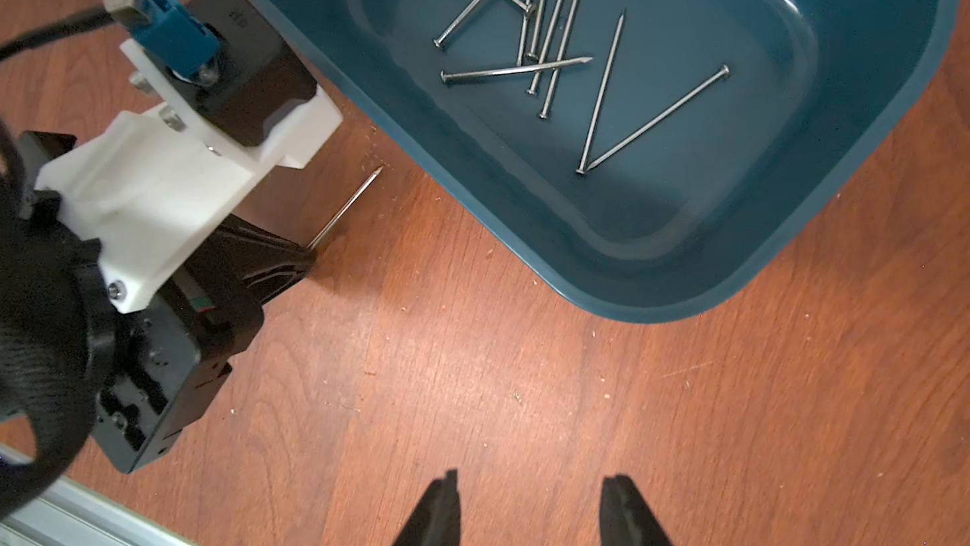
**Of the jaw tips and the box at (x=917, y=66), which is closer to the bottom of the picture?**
The jaw tips are nearer the bottom of the picture than the box at (x=917, y=66).

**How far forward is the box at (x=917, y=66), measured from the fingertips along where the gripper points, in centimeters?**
Estimated 8.1 cm.

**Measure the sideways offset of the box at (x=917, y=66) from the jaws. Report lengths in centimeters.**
Probably 11.1 cm to the right.

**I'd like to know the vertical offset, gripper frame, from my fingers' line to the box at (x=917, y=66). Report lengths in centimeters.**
You need 7.5 cm up.

